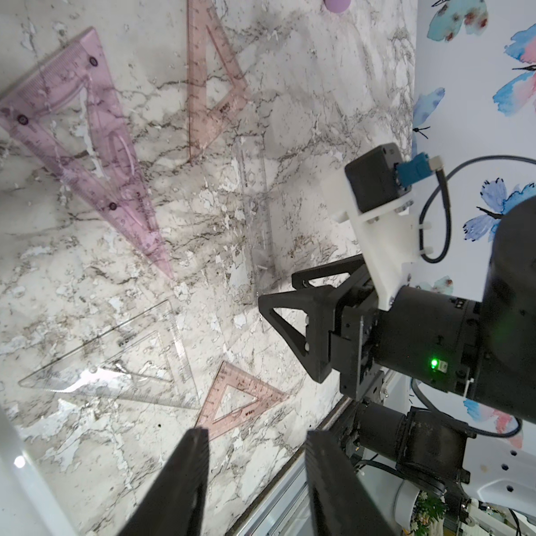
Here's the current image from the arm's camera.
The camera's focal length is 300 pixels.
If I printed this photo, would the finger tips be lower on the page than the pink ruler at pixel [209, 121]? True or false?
True
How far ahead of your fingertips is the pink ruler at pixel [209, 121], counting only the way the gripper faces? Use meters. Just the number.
0.173
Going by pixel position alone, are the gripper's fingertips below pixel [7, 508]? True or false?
False
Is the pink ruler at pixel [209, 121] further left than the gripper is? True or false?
True
